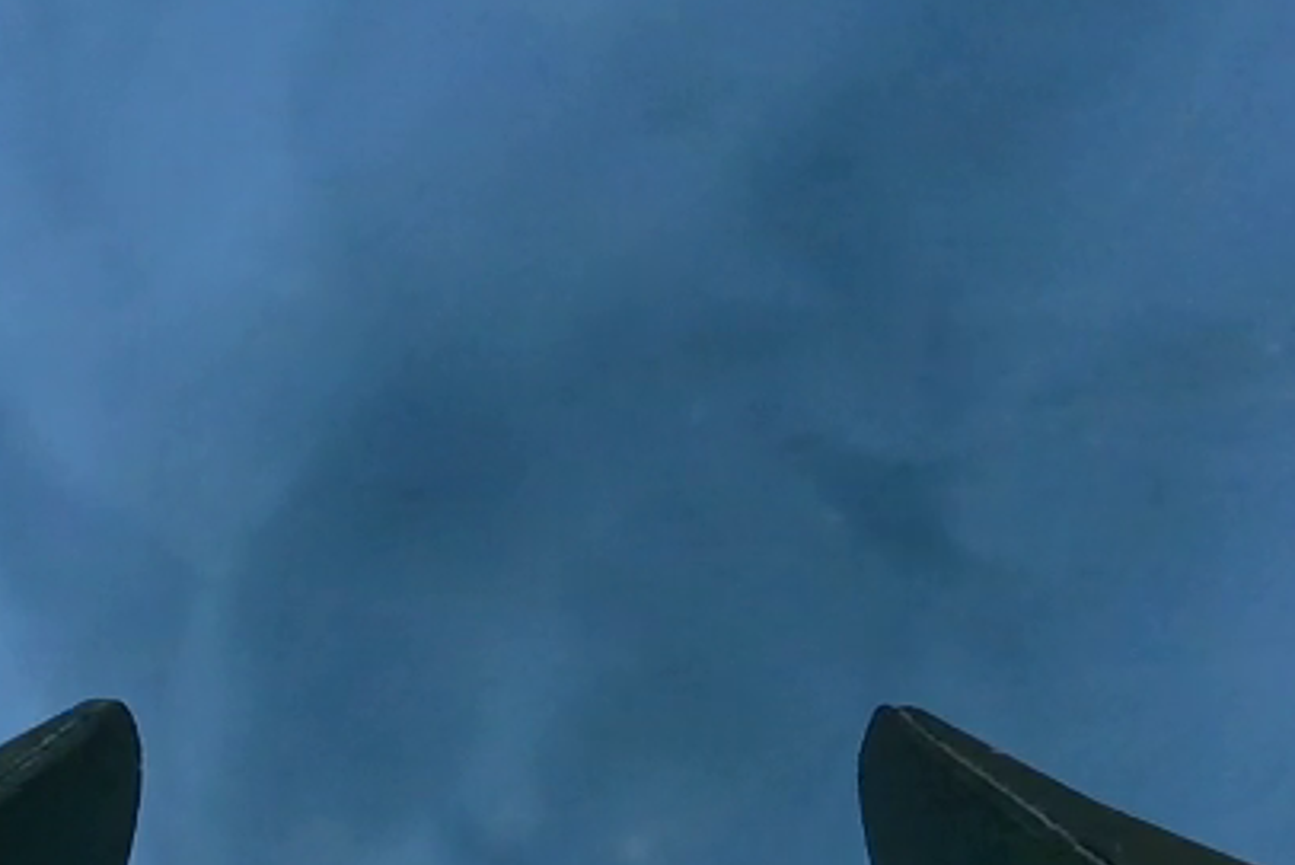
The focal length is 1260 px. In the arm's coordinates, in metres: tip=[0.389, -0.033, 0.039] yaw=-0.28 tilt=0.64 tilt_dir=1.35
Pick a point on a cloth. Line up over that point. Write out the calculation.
Cloth: at (508, 276)
Where the gripper would land: (487, 644)
Error right in the picture ≈ 0.003 m
Error up in the picture ≈ 0.051 m
Picture right, in the arm's axes = (cos(yaw), sin(yaw)) = (cos(-0.28), sin(-0.28)) = (0.961, -0.276)
Picture up, in the arm's axes = (-sin(yaw), cos(yaw)) = (0.276, 0.961)
Move = error right * picture right + error up * picture up = 0.003 * (0.961, -0.276) + 0.051 * (0.276, 0.961) = (0.017, 0.048) m
New position = tip + move = (0.389, -0.033) + (0.017, 0.048) = (0.406, 0.015) m
Distance to move = sqrt(0.017^2 + 0.048^2) = 0.051 m
Lined up already (within 0.02 m)? 0.051 >= 0.02, so no
